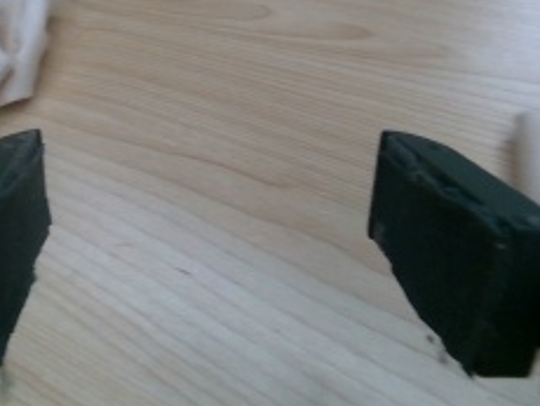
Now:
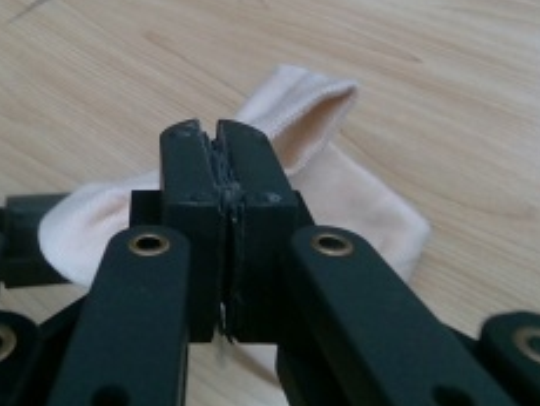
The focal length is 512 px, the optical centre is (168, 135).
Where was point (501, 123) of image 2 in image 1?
out of view
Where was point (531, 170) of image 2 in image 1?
out of view
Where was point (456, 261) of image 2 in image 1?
[139, 30]
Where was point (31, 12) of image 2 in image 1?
out of view
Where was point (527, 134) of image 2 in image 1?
out of view
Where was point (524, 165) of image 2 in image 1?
out of view
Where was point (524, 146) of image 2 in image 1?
out of view
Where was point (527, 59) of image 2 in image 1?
out of view
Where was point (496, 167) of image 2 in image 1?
out of view
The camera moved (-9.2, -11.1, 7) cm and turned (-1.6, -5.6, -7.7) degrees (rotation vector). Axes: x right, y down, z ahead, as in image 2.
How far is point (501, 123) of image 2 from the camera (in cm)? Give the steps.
Match in image 1: out of view, so can't triangulate
Estimated depth ≈ 23.2 cm
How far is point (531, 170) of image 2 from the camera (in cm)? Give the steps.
Match in image 1: out of view, so can't triangulate
Estimated depth ≈ 21.5 cm
